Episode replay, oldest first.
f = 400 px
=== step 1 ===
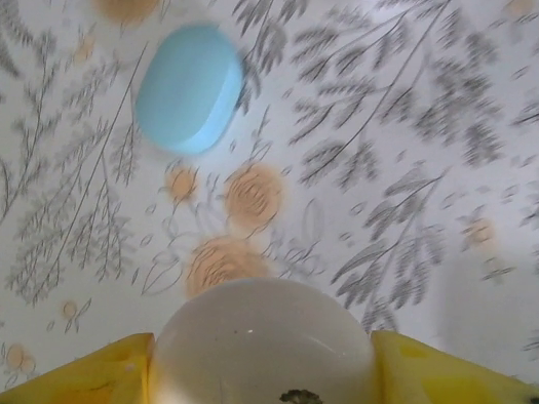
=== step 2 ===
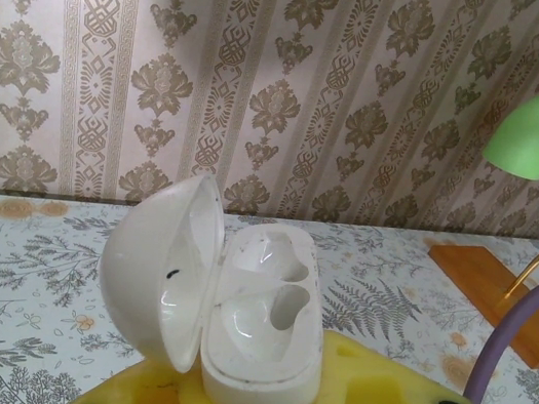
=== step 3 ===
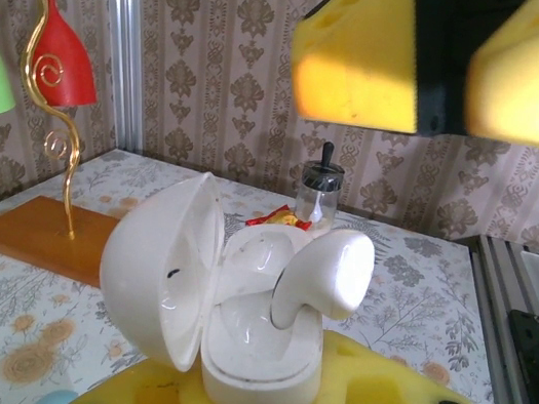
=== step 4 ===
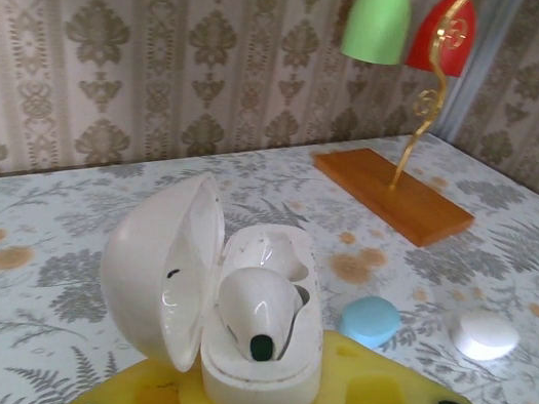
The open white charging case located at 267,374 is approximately 4.2 centimeters in width.
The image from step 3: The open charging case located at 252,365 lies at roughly 6.0 centimeters from the camera.
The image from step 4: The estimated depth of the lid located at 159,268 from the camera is 6.0 centimeters.
